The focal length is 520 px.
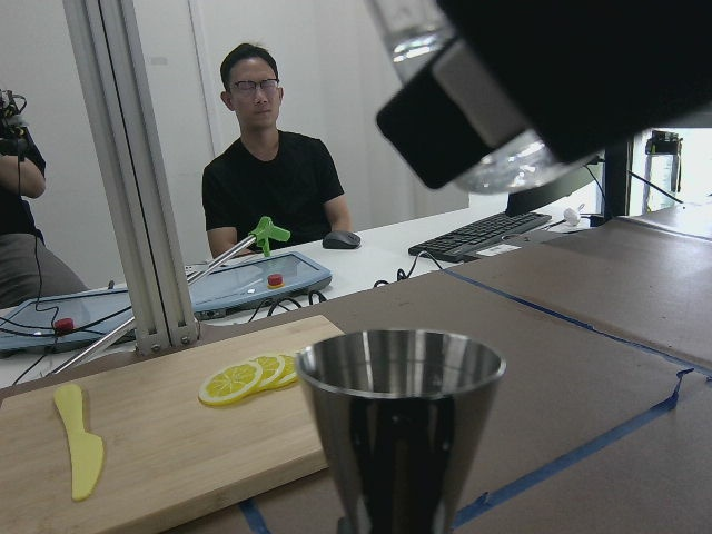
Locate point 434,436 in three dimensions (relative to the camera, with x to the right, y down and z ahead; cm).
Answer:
(1.7, 3.7, 11.5)

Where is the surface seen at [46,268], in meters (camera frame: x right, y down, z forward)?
(-0.767, -0.003, 1.276)

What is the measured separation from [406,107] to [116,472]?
14.39 inches

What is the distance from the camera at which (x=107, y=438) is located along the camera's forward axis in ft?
1.345

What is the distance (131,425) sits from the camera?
16.72 inches

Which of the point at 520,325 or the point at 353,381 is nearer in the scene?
the point at 353,381

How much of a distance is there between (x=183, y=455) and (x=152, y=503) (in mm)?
48

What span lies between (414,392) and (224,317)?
842mm

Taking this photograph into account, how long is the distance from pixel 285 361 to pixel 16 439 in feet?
0.743

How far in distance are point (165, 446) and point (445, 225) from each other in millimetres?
1185

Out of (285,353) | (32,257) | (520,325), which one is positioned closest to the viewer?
(285,353)

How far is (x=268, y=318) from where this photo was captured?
2.167 ft

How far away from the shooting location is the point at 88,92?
498 millimetres

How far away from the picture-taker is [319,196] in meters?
1.773

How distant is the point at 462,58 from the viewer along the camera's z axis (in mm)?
90

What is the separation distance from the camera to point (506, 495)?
0.339m

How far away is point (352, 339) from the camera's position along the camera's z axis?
5.98 inches

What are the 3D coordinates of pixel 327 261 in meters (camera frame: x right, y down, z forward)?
(-0.070, -0.019, 1.244)

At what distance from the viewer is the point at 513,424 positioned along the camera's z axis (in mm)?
411

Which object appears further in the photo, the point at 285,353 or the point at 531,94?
the point at 285,353

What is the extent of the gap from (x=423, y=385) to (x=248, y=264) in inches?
41.42

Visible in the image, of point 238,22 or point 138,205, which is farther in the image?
point 238,22

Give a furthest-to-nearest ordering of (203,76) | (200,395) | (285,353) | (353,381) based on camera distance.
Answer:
1. (203,76)
2. (285,353)
3. (200,395)
4. (353,381)
